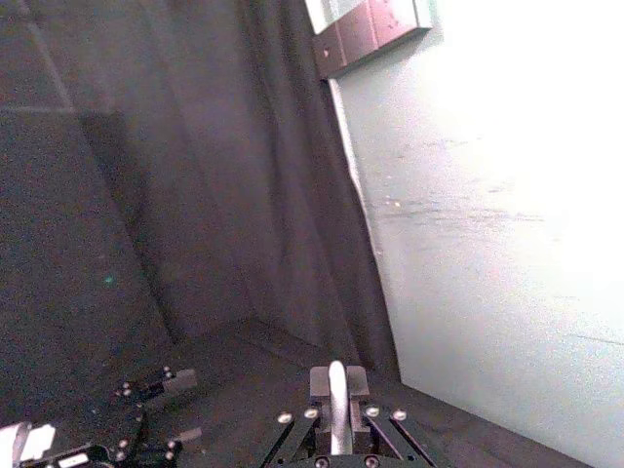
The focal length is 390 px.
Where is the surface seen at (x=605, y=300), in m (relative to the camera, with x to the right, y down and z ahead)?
(0.436, 0.098, 0.564)

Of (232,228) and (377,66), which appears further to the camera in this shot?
(232,228)

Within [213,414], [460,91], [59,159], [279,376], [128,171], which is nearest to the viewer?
[213,414]

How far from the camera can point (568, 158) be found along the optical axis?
0.546 meters

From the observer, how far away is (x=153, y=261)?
803mm

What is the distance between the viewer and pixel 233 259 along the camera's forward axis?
882 millimetres

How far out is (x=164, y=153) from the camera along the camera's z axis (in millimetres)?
788

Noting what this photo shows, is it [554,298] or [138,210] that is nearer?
[554,298]

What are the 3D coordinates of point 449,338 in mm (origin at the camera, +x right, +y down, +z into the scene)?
(299, 225, 825)

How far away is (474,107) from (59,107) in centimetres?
73.1

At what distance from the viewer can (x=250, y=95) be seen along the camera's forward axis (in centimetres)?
83.0

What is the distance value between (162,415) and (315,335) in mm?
437

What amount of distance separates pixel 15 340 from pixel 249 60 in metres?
0.706

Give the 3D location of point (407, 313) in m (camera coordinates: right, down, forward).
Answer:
(0.226, 0.186, 0.905)

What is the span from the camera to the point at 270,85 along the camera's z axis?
2.751ft

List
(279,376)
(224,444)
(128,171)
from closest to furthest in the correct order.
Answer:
(224,444) → (279,376) → (128,171)

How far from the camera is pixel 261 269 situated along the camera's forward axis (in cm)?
90.4

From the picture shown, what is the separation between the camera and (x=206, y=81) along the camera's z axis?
798 millimetres

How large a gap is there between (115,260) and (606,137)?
84.5cm

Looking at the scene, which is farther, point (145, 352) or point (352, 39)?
point (145, 352)

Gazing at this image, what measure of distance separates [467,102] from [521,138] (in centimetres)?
10.8

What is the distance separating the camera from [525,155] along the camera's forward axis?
0.591 m

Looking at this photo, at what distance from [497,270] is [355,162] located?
1.260 ft
